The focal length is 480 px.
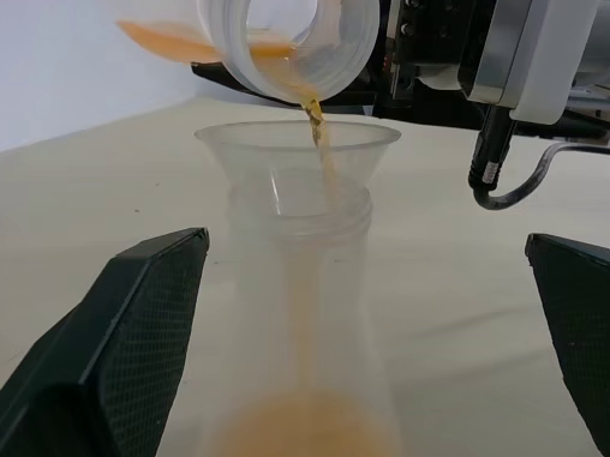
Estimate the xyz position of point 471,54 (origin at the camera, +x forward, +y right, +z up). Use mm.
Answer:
(154, 56, 58)

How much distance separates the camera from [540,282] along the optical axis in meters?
0.09

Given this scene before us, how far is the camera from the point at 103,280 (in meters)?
0.07

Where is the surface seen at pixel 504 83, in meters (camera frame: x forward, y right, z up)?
(0.152, 0.066, 0.048)

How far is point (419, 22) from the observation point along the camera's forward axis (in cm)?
15.4

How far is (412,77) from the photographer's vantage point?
167 mm

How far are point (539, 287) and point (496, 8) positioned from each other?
0.312ft

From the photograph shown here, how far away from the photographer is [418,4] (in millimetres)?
151

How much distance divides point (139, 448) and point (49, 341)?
2.0 cm

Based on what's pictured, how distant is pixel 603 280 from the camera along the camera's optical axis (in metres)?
0.07

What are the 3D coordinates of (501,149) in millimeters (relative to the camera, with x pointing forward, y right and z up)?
(183, 78, 32)

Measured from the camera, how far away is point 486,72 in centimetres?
15.2

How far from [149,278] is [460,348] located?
0.775 feet

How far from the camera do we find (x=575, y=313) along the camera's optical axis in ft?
0.26

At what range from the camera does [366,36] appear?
0.563ft

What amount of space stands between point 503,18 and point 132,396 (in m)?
0.15
